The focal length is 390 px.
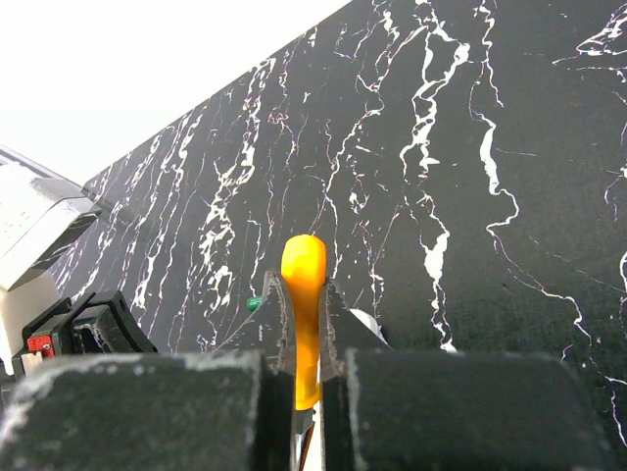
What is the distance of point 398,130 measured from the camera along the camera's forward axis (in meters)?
0.280

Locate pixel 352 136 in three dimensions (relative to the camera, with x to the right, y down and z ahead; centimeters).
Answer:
(2.8, -8.3, 31.0)

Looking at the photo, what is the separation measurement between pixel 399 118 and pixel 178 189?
0.299 meters

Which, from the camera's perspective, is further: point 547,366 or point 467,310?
point 467,310

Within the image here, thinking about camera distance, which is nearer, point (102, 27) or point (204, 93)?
point (102, 27)

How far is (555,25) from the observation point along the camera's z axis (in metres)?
0.237

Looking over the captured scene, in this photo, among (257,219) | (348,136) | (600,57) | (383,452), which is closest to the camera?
(383,452)

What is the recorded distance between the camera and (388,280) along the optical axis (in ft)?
0.738

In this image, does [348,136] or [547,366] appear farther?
[348,136]

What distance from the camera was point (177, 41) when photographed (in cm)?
49.0

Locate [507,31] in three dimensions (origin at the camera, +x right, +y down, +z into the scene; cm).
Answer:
(13.0, -14.2, 25.9)

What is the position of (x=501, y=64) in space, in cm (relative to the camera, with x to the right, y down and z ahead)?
(12.1, -11.5, 25.0)

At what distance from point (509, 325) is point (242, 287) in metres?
0.197

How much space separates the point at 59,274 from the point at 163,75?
35.3 centimetres

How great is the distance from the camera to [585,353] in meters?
0.151

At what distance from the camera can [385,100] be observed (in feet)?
1.003

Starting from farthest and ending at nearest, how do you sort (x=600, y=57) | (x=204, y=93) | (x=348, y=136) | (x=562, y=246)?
1. (x=204, y=93)
2. (x=348, y=136)
3. (x=600, y=57)
4. (x=562, y=246)

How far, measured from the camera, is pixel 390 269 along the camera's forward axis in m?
0.228

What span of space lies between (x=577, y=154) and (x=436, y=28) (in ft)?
0.585

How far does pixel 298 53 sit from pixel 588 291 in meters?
0.398

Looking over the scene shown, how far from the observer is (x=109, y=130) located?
0.644 metres

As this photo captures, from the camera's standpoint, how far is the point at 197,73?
20.87 inches
